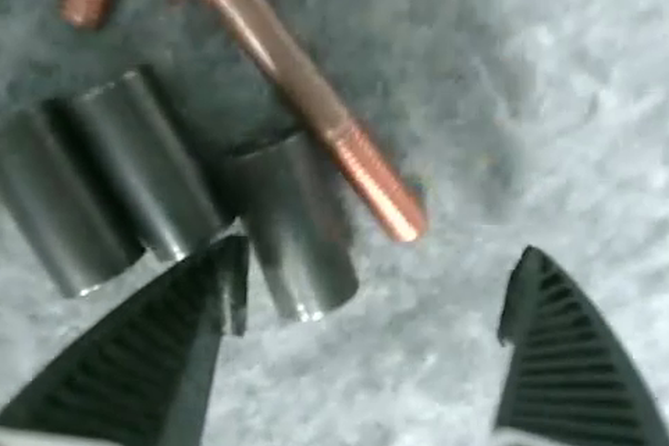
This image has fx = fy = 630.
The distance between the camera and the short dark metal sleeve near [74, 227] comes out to 4.5 inches.
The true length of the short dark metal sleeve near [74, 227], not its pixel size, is 1.3 inches.
